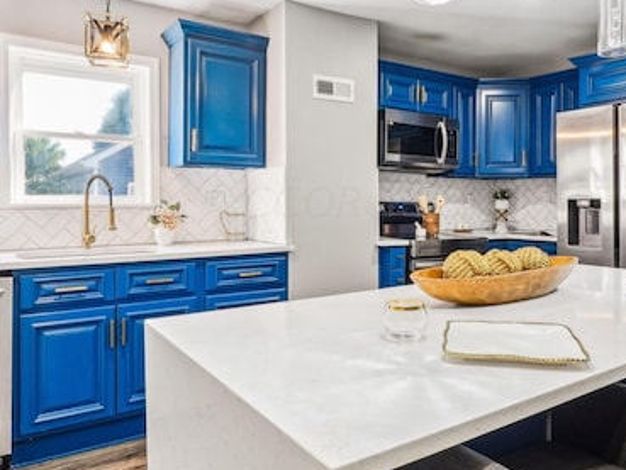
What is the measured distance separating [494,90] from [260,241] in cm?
266

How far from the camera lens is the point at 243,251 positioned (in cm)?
313

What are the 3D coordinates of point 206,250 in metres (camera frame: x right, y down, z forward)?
(-0.60, 0.08, 3.06)

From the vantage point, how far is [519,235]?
4.60 meters

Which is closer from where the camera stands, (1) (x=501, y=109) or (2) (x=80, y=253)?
(2) (x=80, y=253)

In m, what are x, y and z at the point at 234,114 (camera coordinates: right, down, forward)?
(-0.50, -0.79, 3.43)

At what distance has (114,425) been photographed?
2884 mm

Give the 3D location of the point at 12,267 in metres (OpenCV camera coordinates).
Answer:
(-1.36, 0.14, 2.52)

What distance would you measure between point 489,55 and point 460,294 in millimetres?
3617

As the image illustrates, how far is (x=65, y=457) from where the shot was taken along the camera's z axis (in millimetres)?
2741

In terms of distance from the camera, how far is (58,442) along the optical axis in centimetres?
274

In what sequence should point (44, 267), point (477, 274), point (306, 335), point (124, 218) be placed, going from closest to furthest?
point (306, 335) → point (477, 274) → point (44, 267) → point (124, 218)

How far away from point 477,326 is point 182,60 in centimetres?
269

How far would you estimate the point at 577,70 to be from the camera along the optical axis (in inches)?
163

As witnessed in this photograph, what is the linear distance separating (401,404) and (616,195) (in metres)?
3.31

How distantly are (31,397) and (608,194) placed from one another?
11.8 feet

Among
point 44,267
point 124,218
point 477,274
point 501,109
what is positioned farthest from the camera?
point 501,109

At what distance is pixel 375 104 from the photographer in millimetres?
3681

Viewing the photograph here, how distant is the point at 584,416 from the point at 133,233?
2.81 meters

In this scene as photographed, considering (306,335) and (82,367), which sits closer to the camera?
(306,335)

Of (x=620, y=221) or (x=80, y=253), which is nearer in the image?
(x=80, y=253)

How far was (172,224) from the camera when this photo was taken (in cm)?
329

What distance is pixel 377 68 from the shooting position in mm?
3823
